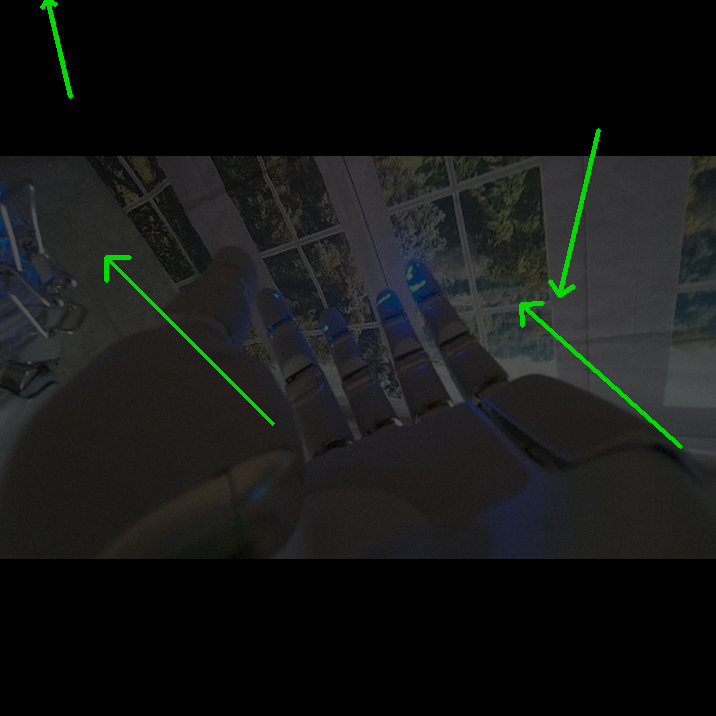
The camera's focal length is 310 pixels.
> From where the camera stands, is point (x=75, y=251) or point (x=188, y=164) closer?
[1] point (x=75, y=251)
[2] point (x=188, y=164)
2
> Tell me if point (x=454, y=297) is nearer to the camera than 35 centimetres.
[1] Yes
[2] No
2
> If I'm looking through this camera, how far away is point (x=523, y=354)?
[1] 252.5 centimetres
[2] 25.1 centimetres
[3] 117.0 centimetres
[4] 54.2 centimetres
4
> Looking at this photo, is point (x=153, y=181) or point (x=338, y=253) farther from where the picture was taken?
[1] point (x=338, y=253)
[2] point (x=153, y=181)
2
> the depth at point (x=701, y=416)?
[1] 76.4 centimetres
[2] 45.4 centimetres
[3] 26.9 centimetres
2
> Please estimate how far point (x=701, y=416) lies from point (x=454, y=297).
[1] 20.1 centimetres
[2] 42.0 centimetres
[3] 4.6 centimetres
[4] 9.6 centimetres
2
